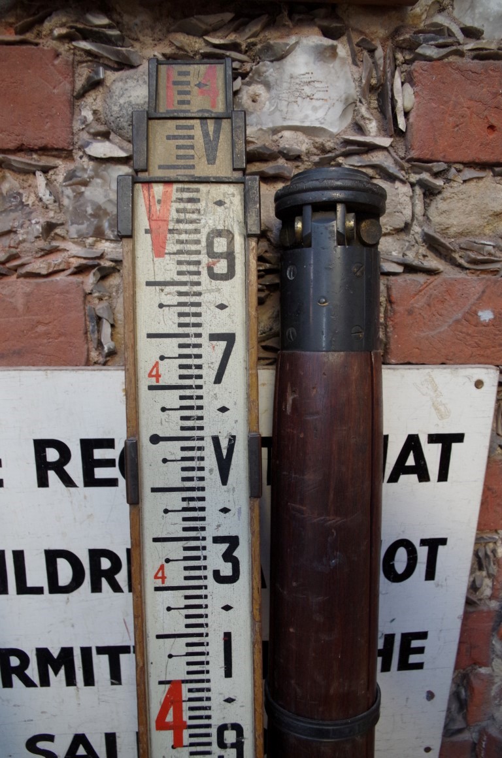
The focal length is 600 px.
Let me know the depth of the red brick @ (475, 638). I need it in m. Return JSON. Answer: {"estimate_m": 0.455}
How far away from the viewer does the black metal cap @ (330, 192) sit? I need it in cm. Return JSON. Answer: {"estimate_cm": 33.2}
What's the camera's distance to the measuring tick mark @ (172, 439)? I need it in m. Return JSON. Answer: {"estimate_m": 0.350}
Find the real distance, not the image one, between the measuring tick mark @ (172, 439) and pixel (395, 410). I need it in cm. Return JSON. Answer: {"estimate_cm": 15.7}
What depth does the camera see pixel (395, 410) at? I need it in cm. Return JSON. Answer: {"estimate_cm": 40.9}
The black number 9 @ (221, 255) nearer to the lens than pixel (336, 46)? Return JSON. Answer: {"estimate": true}
